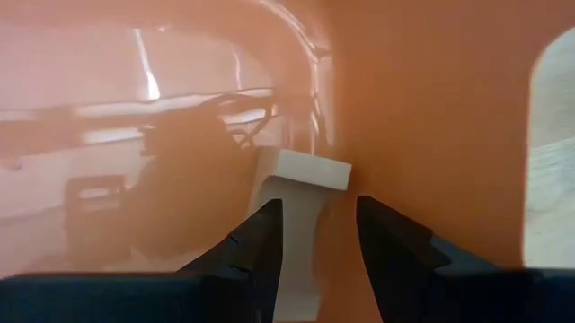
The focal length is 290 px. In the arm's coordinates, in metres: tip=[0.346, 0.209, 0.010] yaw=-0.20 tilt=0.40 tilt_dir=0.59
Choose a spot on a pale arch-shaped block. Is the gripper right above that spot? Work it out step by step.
Pale arch-shaped block: at (301, 192)
Going straight down, the gripper lands at: (309, 210)
Gap right in the picture ≈ -0.004 m
Gap up in the picture ≈ 0.007 m
Picture right, in the arm's axes = (cos(yaw), sin(yaw)) = (cos(-0.20), sin(-0.20)) = (0.980, -0.199)
Picture up, in the arm's axes = (-sin(yaw), cos(yaw)) = (0.199, 0.980)
Move = gap right · picture right + gap up · picture up = -0.004 · (0.980, -0.199) + 0.007 · (0.199, 0.980) = (-0.003, 0.008) m
New position = tip + move = (0.346, 0.209) + (-0.003, 0.008) = (0.343, 0.217) m
Length of the move = √((-0.003)² + 0.008²) = 0.009 m
Lined up (within 0.02 m)? 0.009 < 0.02, so yes
